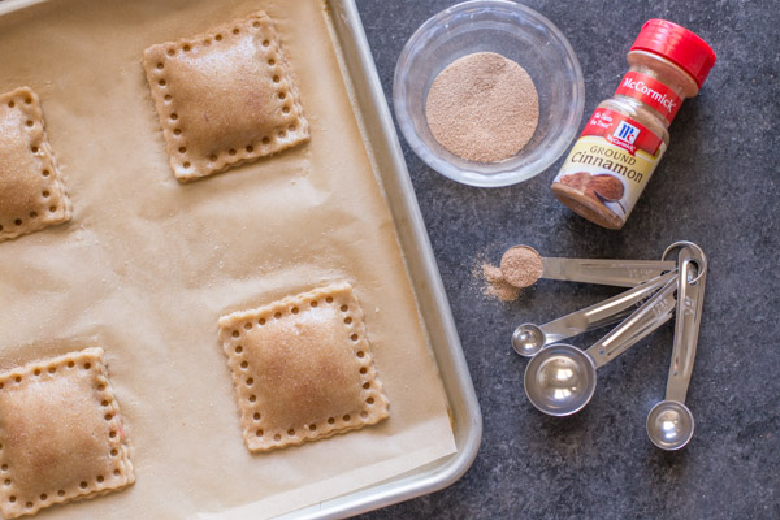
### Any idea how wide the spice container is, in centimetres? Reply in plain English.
roughly 4.0 cm

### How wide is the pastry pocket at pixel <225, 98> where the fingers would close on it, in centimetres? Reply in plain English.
About 7.7 cm.

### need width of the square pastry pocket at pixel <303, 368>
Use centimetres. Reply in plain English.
8.2 cm wide.

